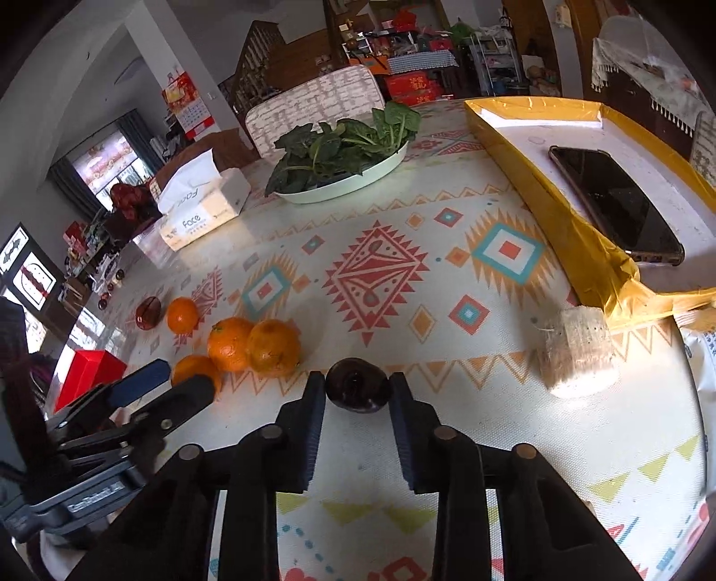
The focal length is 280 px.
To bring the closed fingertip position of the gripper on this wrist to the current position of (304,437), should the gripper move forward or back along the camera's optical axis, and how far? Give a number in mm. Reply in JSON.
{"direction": "back", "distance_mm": 51}

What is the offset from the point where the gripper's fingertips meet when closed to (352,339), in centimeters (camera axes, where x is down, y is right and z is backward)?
(-1.9, -0.2, -2.9)

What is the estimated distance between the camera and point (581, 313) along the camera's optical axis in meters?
0.082

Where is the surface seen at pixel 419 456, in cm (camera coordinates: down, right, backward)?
(4.3, 1.9, -7.0)

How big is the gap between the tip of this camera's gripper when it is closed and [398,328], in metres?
0.041

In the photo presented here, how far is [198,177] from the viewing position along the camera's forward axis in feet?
1.053

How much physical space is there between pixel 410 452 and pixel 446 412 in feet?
0.162

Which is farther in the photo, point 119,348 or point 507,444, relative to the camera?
point 119,348

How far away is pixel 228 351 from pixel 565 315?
6.97 inches

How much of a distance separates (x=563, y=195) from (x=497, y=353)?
0.093 meters

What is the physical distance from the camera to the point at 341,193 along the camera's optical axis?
10.28 inches

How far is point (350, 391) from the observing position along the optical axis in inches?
4.39

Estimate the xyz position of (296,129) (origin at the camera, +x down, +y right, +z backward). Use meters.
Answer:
(-0.257, -0.083, -0.327)

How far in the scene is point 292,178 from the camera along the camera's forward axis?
0.897 feet

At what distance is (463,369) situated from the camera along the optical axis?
4.86 inches

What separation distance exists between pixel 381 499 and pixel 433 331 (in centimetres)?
8.9

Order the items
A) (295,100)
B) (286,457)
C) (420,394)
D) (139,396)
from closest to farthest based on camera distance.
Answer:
(286,457)
(420,394)
(139,396)
(295,100)

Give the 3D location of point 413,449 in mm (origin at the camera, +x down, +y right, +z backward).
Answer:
(42, 18, -73)

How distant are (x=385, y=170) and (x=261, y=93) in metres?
3.919

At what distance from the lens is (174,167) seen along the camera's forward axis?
0.745 meters

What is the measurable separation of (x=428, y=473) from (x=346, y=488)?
0.062 metres

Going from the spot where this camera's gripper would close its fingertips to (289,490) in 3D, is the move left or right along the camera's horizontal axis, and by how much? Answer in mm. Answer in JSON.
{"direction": "left", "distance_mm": 19}

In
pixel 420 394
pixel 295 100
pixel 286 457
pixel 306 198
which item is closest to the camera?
pixel 286 457

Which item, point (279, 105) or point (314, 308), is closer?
point (314, 308)

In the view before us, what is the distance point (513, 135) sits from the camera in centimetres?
23.6

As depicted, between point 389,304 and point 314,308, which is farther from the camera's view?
point 314,308

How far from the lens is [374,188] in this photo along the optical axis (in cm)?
25.7
